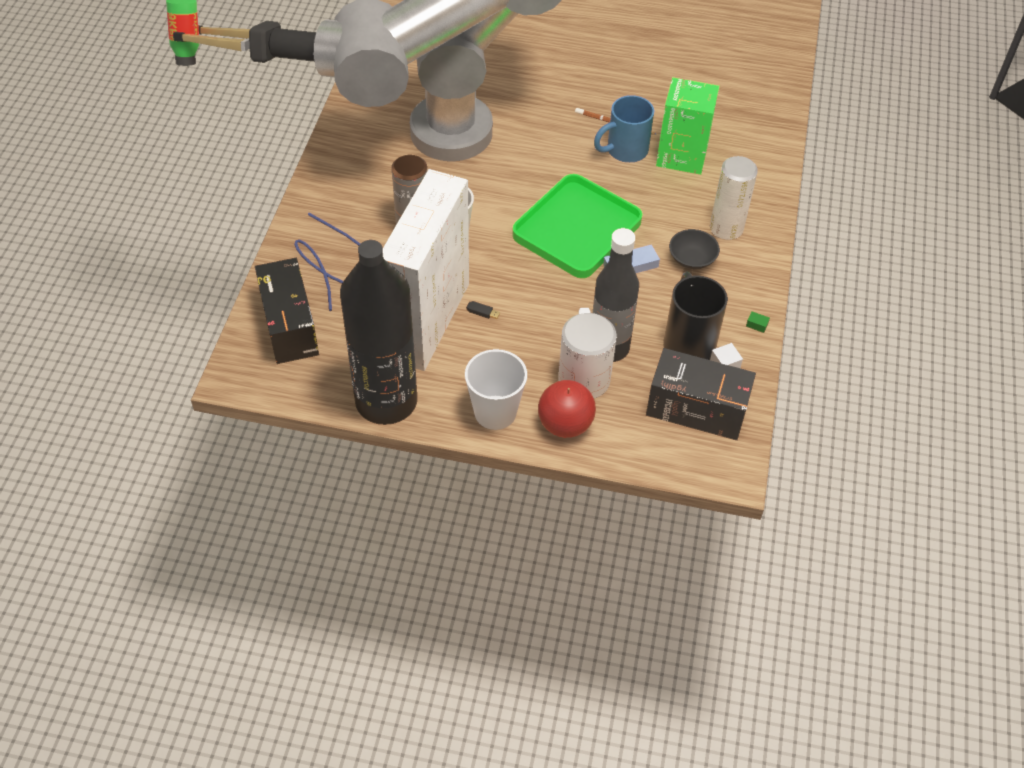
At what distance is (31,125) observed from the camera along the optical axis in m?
3.123

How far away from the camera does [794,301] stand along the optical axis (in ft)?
9.286

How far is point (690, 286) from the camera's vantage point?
1790 millimetres

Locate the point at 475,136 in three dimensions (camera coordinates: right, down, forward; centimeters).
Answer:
(-5.9, -40.0, 204.6)

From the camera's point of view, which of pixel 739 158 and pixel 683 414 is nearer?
pixel 683 414

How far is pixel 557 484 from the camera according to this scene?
253.4 centimetres

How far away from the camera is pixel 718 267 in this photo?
76.16 inches

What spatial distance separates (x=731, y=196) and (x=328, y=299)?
62.0cm

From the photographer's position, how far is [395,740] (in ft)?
7.271

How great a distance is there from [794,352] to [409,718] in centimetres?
115.0

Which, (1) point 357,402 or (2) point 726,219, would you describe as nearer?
(1) point 357,402

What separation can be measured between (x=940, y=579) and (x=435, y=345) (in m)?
1.189

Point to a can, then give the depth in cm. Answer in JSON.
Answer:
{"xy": [733, 197], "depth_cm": 189.0}

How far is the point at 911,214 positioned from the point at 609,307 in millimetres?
1537

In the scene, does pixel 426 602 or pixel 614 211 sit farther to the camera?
pixel 426 602

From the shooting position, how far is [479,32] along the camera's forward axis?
1890 millimetres

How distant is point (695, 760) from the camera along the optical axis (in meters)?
2.205

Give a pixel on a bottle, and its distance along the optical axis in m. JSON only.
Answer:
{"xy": [618, 291], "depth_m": 1.704}

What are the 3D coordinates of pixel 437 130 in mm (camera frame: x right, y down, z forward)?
(-121, -410, 2047)
